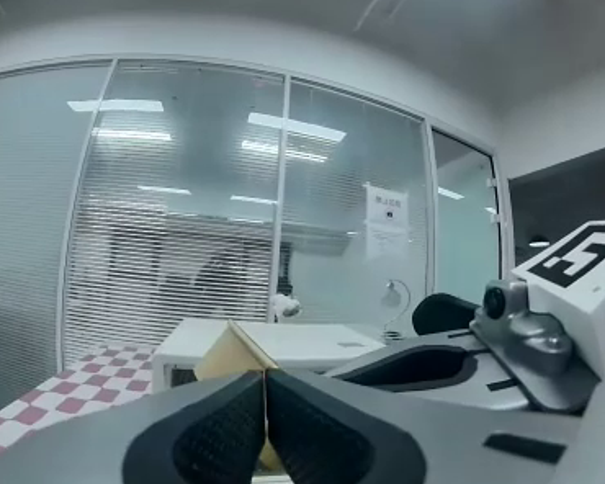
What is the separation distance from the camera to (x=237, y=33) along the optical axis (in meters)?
1.316

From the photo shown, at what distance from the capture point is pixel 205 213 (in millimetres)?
1156

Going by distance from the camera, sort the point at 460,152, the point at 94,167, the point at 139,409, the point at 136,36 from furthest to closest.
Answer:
the point at 460,152 > the point at 136,36 > the point at 94,167 > the point at 139,409

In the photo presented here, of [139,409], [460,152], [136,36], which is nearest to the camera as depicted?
[139,409]

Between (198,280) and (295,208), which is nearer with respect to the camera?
(198,280)

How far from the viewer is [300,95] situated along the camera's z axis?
4.570ft

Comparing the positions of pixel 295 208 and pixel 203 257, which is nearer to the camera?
pixel 203 257

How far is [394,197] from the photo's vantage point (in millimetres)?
1515

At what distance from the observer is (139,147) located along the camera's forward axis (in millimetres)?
1071

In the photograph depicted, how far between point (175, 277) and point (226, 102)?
101.4cm

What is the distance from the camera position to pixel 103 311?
94.1 cm

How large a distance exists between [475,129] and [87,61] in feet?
9.774

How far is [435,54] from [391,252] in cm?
192.8

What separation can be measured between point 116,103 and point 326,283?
156.8 centimetres

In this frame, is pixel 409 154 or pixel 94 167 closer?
pixel 94 167

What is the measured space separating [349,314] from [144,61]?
6.392 feet

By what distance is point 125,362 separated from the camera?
73.1cm

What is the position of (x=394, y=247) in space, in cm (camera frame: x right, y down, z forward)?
(55.8, 3.4, 147.7)

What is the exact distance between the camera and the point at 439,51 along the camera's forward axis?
6.107 ft

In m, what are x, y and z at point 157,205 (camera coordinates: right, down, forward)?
(-0.715, -0.188, 1.082)

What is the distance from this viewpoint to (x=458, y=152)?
5.978ft

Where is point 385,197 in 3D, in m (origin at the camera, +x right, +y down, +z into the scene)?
(0.507, -0.272, 1.491)

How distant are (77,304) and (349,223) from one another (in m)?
1.515
